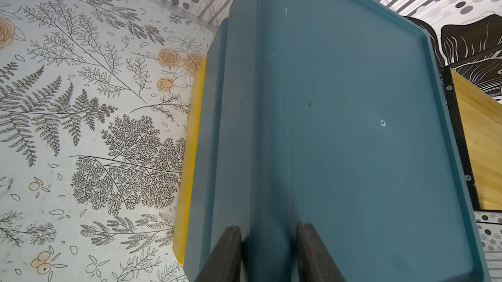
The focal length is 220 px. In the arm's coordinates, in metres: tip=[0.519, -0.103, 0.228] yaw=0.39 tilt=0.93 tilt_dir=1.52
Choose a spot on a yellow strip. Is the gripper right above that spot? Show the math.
Yellow strip: pixel (182, 218)
Spot straight below the gripper: (265, 233)
Offset right in the picture ≈ -0.005 m
Offset up in the picture ≈ -0.007 m (as if seen from straight overhead; perspective puts the point's pixel above the landing spot)
Picture right, in the arm's axes = (cos(yaw), sin(yaw)) = (cos(0.39), sin(0.39)) = (0.925, 0.380)
Picture up, in the arm's axes = (-sin(yaw), cos(yaw)) = (-0.380, 0.925)
Move = offset right * picture right + offset up * picture up = -0.005 * (0.925, 0.380) + (-0.007) * (-0.380, 0.925) = (-0.002, -0.008) m
Target = tip + move = (0.519, -0.103) + (-0.002, -0.008) = (0.517, -0.111) m
Length of the move = sqrt((-0.002)^2 + (-0.008)^2) = 0.008 m
Lined up (within 0.02 m)? 0.008 < 0.02, so yes
